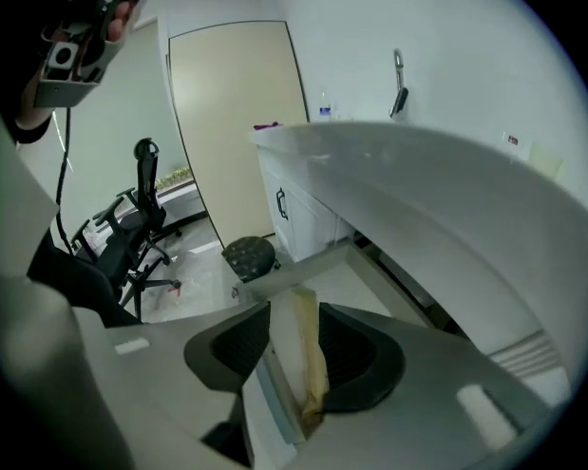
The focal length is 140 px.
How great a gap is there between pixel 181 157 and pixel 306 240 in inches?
85.46

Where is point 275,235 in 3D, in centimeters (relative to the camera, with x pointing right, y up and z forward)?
(-17.1, -0.9, 128.1)

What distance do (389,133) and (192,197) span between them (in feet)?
6.33

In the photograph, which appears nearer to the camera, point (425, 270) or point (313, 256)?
point (425, 270)

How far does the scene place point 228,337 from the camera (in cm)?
6.0

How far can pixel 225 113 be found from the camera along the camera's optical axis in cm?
73.1

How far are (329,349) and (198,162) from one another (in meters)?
1.18

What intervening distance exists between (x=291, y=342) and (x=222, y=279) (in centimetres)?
95.5

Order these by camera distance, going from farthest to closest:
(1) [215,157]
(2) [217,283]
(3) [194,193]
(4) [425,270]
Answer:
(3) [194,193] > (2) [217,283] > (1) [215,157] > (4) [425,270]

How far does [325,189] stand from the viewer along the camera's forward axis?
25.3 cm

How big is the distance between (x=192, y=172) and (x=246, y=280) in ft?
2.78

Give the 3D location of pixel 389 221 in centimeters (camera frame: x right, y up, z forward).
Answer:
(11.0, 1.5, 14.6)

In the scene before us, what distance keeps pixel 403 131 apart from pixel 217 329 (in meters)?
0.17

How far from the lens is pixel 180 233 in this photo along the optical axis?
58.29 inches

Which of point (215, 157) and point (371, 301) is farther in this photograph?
point (215, 157)

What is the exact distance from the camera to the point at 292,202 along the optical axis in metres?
0.47

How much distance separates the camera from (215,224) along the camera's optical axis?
1.08 metres

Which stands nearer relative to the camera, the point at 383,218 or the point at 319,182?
the point at 383,218

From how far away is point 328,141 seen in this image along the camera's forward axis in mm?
163

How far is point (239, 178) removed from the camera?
975mm

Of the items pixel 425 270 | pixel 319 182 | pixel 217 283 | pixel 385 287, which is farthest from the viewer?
pixel 217 283

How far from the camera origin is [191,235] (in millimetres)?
1467

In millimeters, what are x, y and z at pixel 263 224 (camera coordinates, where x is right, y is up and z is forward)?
(-260, 89, 1208)
